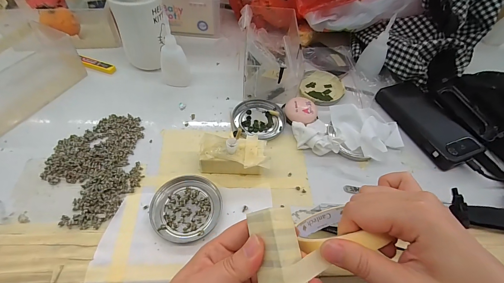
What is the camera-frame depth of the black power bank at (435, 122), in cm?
40.2
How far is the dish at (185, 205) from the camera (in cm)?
30.1
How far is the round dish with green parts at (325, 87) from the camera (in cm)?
44.3
